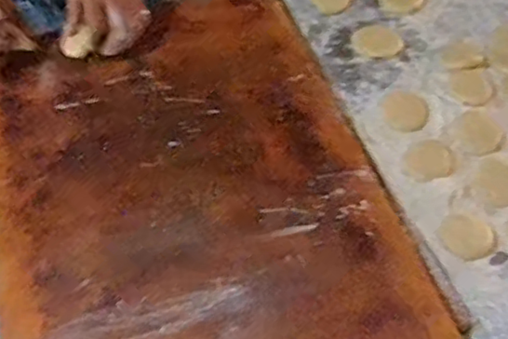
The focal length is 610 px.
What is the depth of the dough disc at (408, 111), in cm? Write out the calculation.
Edge pixels: (382, 112), (429, 112)
Actual span ~ 6.0 cm
Span in the image = 429 - 382 = 47 px
Distance from the camera = focal length * actual span / span in the image = 610 * 6.0 / 47 = 77.9 cm
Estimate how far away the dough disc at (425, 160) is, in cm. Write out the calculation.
Edge pixels: (402, 161), (455, 161)
Actual span ~ 6.3 cm
Span in the image = 455 - 402 = 53 px
Distance from the camera = focal length * actual span / span in the image = 610 * 6.3 / 53 = 72.5 cm
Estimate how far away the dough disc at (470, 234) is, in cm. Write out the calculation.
Edge pixels: (438, 237), (496, 237)
Actual span ~ 6.4 cm
Span in the image = 496 - 438 = 58 px
Distance from the camera = focal length * actual span / span in the image = 610 * 6.4 / 58 = 67.3 cm
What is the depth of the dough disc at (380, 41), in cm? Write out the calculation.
Edge pixels: (350, 41), (403, 41)
Actual span ~ 7.4 cm
Span in the image = 403 - 350 = 53 px
Distance from the camera = focal length * actual span / span in the image = 610 * 7.4 / 53 = 85.2 cm
